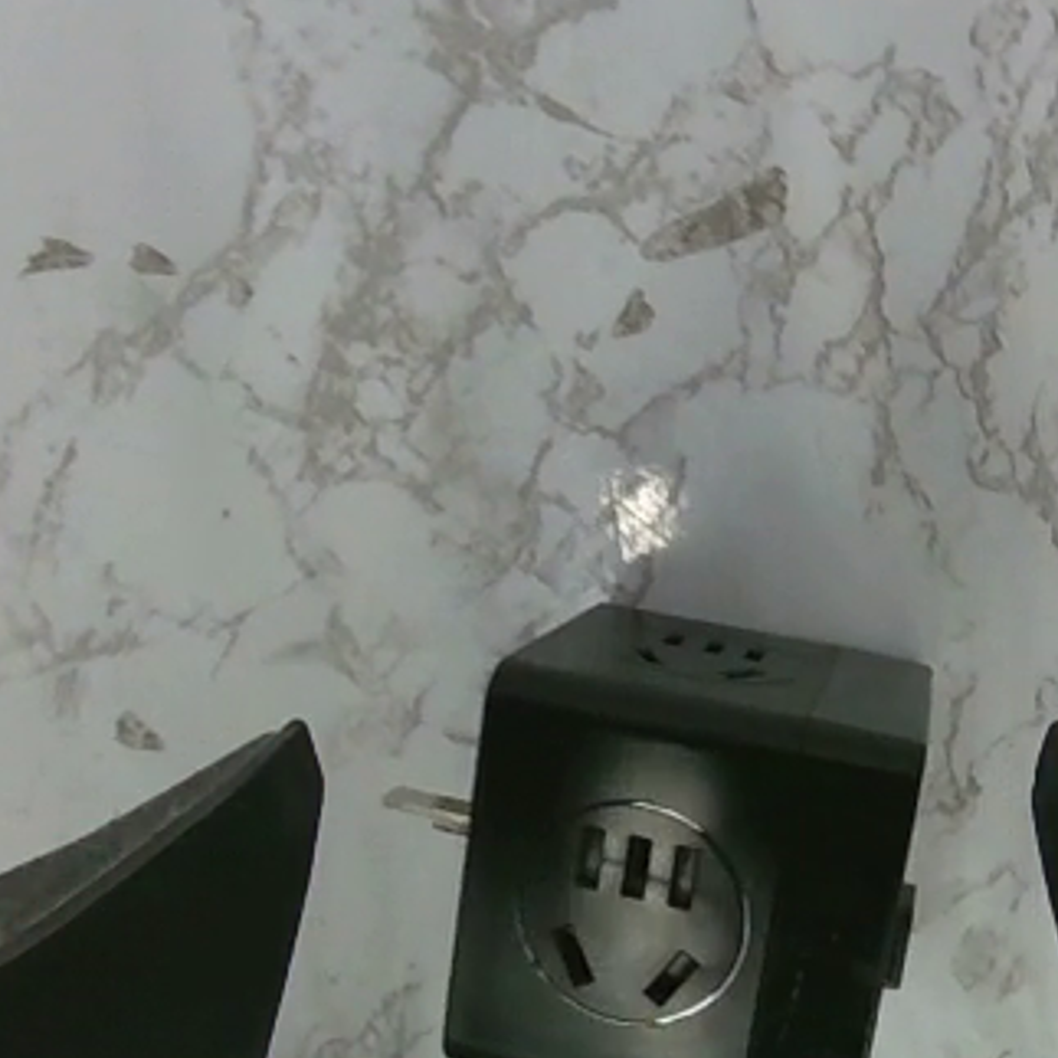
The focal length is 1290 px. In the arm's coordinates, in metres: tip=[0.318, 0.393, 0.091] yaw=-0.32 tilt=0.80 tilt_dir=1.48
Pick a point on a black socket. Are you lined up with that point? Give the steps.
Black socket: at (689, 882)
Spot straight below the gripper: (704, 733)
Offset right in the picture ~ -0.002 m
Offset up in the picture ~ -0.020 m
Picture right, in the arm's axes = (cos(yaw), sin(yaw)) = (cos(-0.32), sin(-0.32)) = (0.949, -0.315)
Picture up, in the arm's axes = (-sin(yaw), cos(yaw)) = (0.315, 0.949)
Move = offset right * picture right + offset up * picture up = -0.002 * (0.949, -0.315) + (-0.020) * (0.315, 0.949) = (-0.008, -0.018) m
Target = tip + move = (0.318, 0.393) + (-0.008, -0.018) = (0.310, 0.375) m
Distance to move = sqrt((-0.008)**2 + (-0.018)**2) = 0.01970 m
Lined up (within 0.02 m)? 0.01970 < 0.02, so yes
